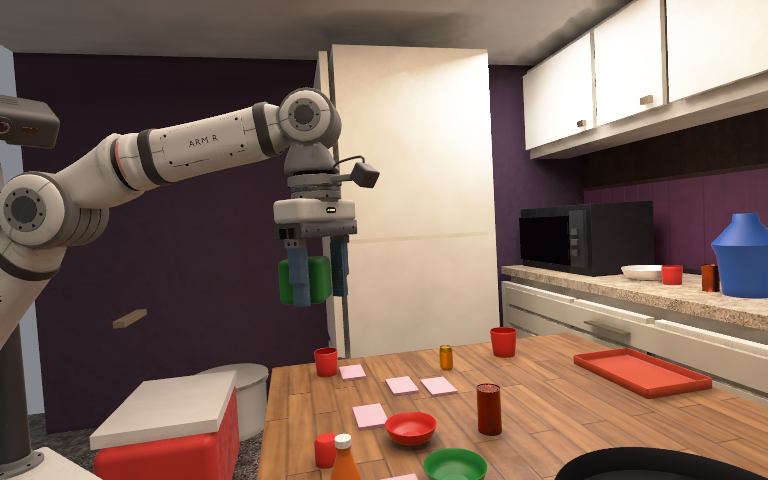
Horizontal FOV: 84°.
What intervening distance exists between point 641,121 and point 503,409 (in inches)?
81.42

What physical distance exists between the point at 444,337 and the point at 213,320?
1.763 meters

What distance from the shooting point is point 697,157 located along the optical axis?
2.788 metres

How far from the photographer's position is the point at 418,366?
172.8 centimetres

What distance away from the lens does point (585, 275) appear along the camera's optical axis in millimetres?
2855

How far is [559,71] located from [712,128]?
41.03 inches

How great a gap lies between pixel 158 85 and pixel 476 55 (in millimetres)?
2280

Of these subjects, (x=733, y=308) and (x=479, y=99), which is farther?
(x=479, y=99)

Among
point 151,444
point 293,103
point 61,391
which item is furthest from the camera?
point 61,391

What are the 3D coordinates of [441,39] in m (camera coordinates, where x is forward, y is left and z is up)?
(3.099, -0.419, 1.461)

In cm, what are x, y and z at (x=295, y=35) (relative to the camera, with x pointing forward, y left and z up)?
(290.5, 60.4, 139.6)

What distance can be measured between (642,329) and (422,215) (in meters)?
1.332

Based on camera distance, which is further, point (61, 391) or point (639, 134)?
point (61, 391)

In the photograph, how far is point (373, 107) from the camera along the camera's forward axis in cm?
259.9

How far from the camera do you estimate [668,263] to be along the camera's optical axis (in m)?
2.961

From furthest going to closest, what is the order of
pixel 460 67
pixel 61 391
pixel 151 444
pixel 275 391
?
1. pixel 61 391
2. pixel 460 67
3. pixel 151 444
4. pixel 275 391

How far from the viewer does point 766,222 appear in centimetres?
233.3

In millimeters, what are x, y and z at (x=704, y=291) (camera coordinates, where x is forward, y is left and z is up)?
(2120, -1597, -257)

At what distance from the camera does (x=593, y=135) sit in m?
2.910

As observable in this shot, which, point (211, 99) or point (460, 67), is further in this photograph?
point (211, 99)

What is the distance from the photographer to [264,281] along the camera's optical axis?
10.873 ft

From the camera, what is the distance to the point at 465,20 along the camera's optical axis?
282.3 centimetres

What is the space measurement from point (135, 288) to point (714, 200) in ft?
12.902
